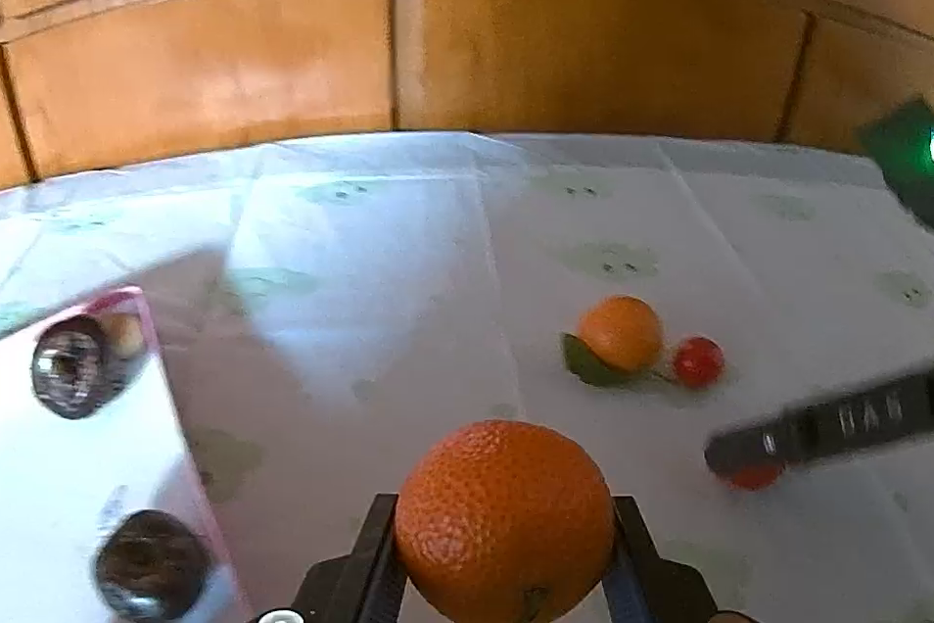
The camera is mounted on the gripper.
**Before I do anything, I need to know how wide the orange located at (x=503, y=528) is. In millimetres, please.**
37 millimetres

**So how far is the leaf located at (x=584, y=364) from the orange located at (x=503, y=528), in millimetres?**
195 millimetres

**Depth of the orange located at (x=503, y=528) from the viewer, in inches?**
3.6 inches

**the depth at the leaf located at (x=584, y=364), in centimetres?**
28.2 centimetres

